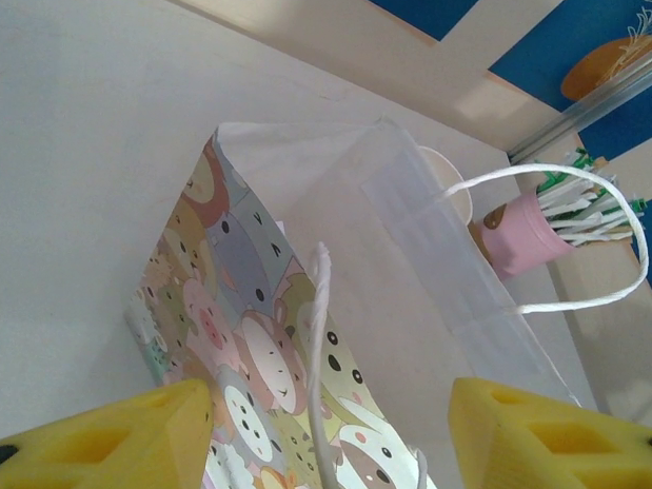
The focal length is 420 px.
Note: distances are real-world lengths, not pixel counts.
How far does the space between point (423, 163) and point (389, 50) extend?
21.64 inches

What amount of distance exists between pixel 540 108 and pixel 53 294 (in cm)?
92.7

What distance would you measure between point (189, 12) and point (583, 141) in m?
0.81

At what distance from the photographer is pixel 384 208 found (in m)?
0.27

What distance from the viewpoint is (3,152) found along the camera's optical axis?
372 mm

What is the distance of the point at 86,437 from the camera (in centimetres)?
7.1

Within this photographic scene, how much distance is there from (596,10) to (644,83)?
0.716 feet

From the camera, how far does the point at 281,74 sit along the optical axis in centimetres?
63.4

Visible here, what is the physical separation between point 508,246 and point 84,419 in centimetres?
61.0

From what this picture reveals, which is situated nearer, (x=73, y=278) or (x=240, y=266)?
(x=240, y=266)

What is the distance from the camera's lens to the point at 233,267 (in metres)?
0.18

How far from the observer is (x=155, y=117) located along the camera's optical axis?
0.48 metres

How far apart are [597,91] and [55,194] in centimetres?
96.6

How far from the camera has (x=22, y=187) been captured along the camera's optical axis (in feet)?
1.21

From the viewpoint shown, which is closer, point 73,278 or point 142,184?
point 73,278

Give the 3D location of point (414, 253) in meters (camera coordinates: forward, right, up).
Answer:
(0.264, 0.056, -0.006)

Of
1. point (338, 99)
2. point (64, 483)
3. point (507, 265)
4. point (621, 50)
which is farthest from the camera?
point (621, 50)

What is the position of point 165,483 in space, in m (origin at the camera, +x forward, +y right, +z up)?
(0.070, -0.027, -0.041)

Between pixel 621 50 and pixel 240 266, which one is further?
pixel 621 50

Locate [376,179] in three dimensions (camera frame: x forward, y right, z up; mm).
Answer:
(268, 33, 42)

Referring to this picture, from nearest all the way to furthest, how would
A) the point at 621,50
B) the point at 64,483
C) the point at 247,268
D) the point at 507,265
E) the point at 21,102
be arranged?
the point at 64,483, the point at 247,268, the point at 21,102, the point at 507,265, the point at 621,50

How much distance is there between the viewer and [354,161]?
275 millimetres

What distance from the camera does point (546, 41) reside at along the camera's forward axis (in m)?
0.72
